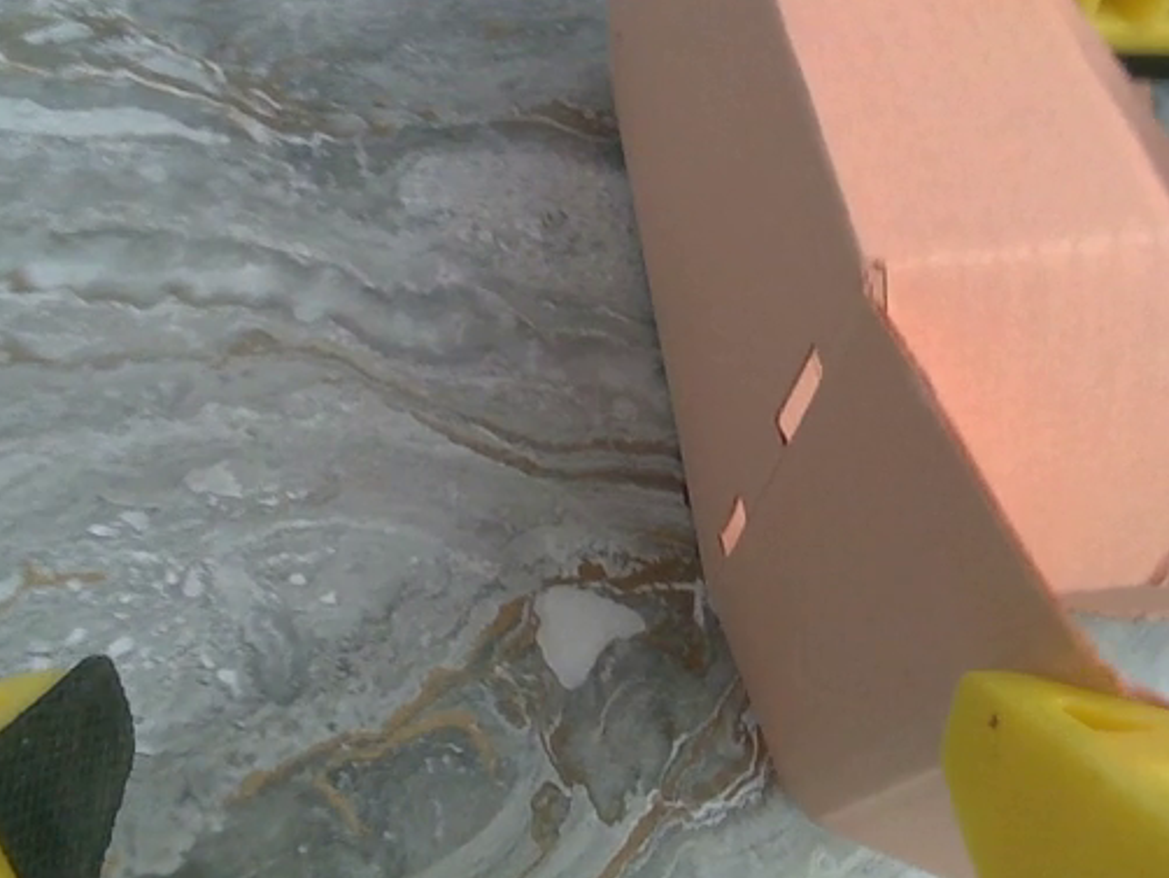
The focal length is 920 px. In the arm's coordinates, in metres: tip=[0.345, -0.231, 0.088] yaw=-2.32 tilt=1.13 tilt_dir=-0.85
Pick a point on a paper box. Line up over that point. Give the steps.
Paper box: pixel (900, 310)
Spot straight below the gripper: (439, 860)
Gap right in the picture ≈ 0.037 m
Gap up in the picture ≈ 0.040 m
Picture right, in the arm's axes = (cos(yaw), sin(yaw)) = (cos(-2.32), sin(-2.32)) = (-0.681, -0.732)
Picture up, in the arm's axes = (-sin(yaw), cos(yaw)) = (0.732, -0.681)
Move = gap right × picture right + gap up × picture up = 0.037 × (-0.681, -0.732) + 0.040 × (0.732, -0.681) = (0.004, -0.054) m
Goal = tip + move = (0.345, -0.231) + (0.004, -0.054) = (0.349, -0.285) m
Distance to move = √(0.004² + (-0.054)²) = 0.054 m
Lined up to begin with (within 0.02 m)? 0.054 ≥ 0.02, so no
